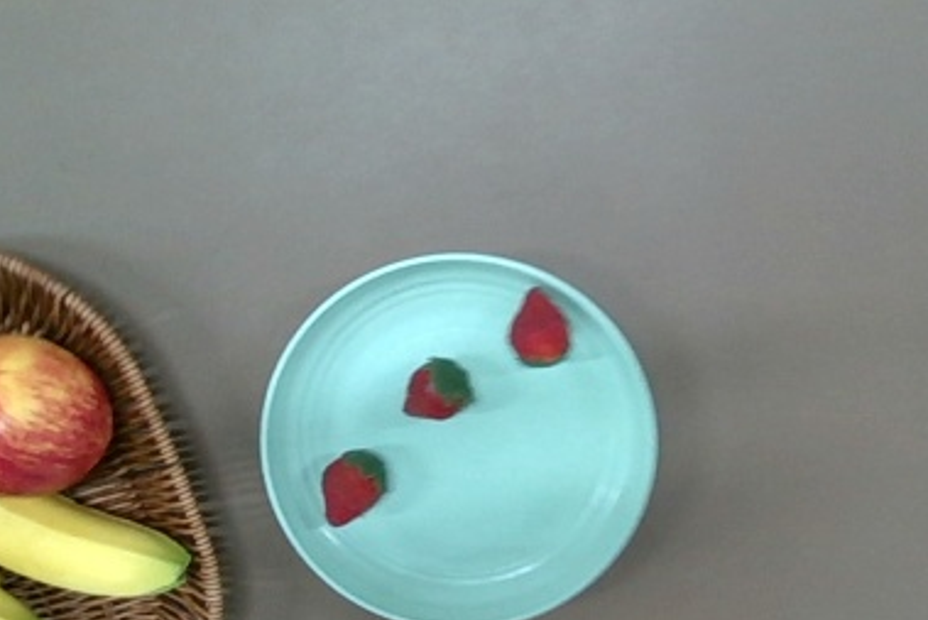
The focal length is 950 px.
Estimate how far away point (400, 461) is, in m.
0.50
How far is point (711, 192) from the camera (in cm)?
48.1
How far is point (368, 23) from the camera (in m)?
0.45
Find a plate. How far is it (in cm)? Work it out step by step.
Location: (586, 528)
Opposite edges: (260, 442), (657, 442)
Size in pixels = 657 - 260 = 397 px
Physical size: about 19.9 cm
Distance from the camera = focal length * physical size / size in pixels = 950 * 19.9 / 397 = 47.6 cm
